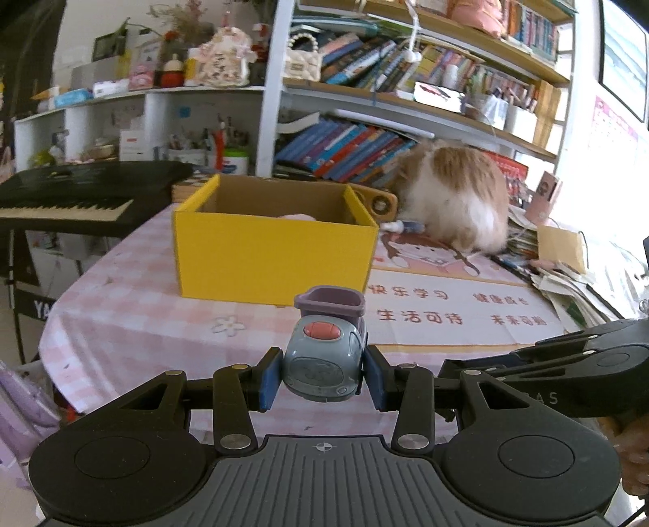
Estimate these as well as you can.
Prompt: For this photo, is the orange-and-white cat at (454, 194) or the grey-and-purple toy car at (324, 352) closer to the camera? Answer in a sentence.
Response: Between the orange-and-white cat at (454, 194) and the grey-and-purple toy car at (324, 352), the one closer to the camera is the grey-and-purple toy car.

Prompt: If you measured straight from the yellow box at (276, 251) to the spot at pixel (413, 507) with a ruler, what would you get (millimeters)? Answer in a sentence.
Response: The real-world distance between the yellow box at (276, 251) and the spot at pixel (413, 507) is approximately 317 mm.

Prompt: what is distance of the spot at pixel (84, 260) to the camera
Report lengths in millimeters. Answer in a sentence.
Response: The range from the camera to the spot at pixel (84, 260) is 931 mm.

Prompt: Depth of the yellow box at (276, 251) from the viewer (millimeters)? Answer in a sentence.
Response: The distance from the camera to the yellow box at (276, 251) is 341 mm.

